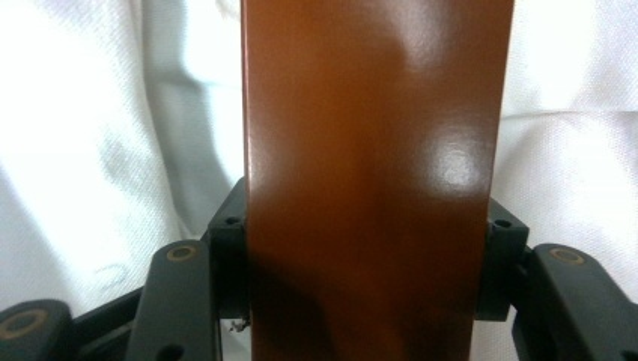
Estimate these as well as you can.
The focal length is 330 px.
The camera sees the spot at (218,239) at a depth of 76 mm.
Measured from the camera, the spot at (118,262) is 101 mm away.
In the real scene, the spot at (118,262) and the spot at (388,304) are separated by 83 mm, point to point.
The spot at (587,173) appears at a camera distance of 122 mm.
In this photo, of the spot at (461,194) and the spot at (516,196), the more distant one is the spot at (516,196).
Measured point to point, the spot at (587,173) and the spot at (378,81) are 106 mm apart.
